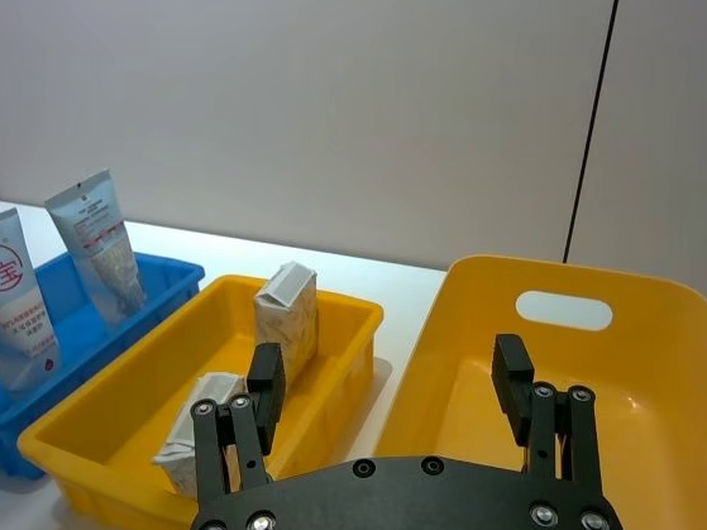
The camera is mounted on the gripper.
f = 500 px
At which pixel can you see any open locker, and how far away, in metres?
I can't see the open locker here.
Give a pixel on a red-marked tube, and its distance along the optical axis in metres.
(x=8, y=299), 0.377 m
